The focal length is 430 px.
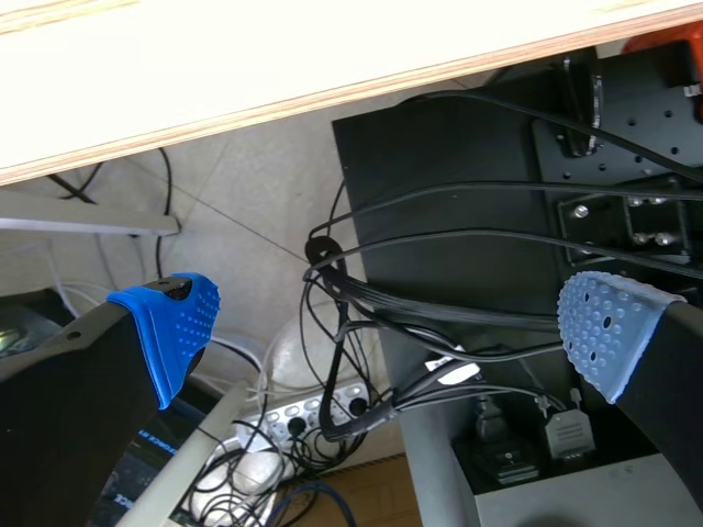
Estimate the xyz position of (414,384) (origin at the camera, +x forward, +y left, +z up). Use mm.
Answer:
(358, -50, -93)

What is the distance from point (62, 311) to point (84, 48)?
2.723 ft

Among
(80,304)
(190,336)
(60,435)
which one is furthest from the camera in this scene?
(80,304)

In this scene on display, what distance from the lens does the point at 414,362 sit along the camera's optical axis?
14.63 inches

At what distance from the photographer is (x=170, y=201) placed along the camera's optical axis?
2.861ft

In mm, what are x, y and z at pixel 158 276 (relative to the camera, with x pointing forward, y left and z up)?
(878, 399, -8)

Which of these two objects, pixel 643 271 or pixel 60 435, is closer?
pixel 60 435

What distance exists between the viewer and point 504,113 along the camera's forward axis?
1.138 feet

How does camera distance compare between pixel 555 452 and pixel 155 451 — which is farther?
pixel 155 451

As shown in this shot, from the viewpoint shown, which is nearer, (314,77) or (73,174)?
(314,77)

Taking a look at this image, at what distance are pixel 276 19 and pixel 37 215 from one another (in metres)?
0.60

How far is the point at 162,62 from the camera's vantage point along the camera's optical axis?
0.13 metres

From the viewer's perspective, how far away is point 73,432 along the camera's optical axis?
0.227ft

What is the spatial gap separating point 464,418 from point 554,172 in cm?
21.8

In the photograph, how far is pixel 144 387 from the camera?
89mm

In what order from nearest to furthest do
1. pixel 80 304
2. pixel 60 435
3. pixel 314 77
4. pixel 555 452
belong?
1. pixel 60 435
2. pixel 314 77
3. pixel 555 452
4. pixel 80 304

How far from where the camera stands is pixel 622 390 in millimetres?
90

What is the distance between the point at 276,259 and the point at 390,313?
0.55 m

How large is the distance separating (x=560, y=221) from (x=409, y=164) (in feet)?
0.43

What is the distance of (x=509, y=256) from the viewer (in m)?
0.36

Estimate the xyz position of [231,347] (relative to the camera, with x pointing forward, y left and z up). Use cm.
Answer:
(87.9, 25.1, -15.4)

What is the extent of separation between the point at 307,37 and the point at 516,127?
268 millimetres

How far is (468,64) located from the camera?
0.14m
